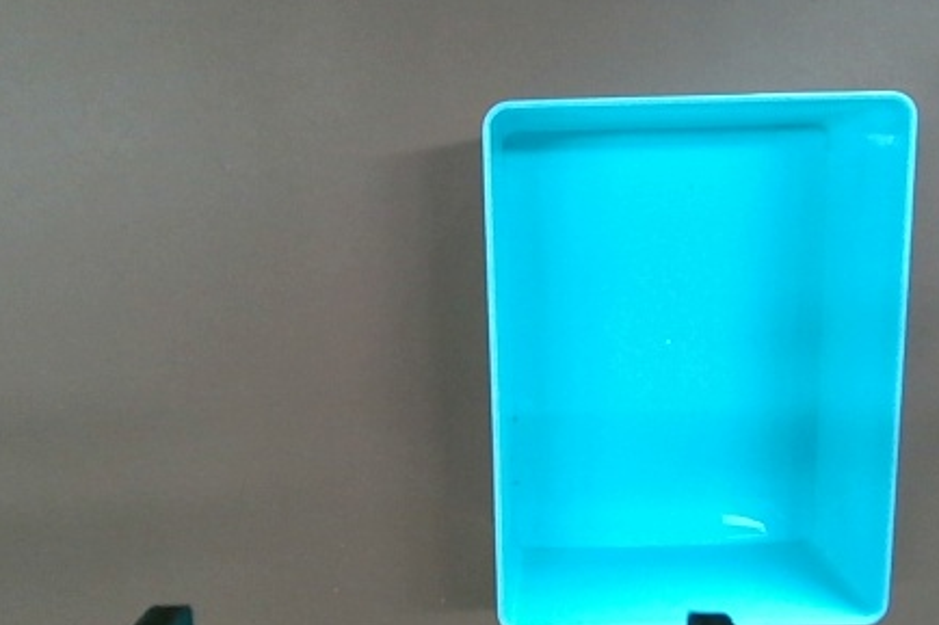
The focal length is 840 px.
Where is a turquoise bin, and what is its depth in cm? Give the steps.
Pixel: (697, 256)
Edges: (491, 368), (902, 358)
Apparent size = √((902 - 491)² + (368 - 358)²) = 411 px
Actual size ≈ 26.0 cm
Depth = focal length · actual size / apparent size = 840 · 26.0 / 411 = 53.1 cm
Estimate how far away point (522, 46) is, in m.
0.55
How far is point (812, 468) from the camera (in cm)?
59.0
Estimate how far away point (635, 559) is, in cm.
59.1
